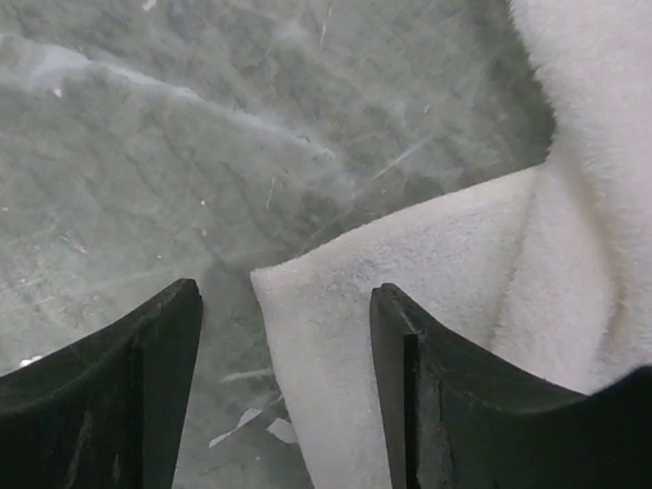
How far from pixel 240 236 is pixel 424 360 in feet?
0.262

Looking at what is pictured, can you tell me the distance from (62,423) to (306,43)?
12.0 cm

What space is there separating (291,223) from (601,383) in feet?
0.319

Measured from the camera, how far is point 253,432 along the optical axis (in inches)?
6.35

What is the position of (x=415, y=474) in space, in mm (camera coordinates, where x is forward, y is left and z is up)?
(86, -13, -35)

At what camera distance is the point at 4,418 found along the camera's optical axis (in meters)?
0.055

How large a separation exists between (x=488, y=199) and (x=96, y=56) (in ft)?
0.381

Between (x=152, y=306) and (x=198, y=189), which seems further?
(x=198, y=189)

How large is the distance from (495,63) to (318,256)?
73 millimetres

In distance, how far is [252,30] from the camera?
0.499ft

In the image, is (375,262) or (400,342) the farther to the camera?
(375,262)

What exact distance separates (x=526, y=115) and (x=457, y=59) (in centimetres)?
2.5

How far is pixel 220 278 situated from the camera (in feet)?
0.516

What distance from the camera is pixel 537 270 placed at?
15.7 centimetres

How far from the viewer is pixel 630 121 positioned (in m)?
0.155

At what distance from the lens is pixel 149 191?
0.507ft

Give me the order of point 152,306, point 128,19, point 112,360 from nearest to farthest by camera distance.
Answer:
point 112,360
point 152,306
point 128,19

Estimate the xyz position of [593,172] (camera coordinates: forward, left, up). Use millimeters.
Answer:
(154, -73, 20)

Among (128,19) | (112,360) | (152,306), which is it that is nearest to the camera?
(112,360)

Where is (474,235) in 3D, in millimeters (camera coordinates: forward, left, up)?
(157, -41, 3)

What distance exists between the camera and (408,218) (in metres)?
0.156

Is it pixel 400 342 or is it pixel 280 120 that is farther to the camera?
pixel 280 120

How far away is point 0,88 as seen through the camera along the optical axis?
5.92 inches
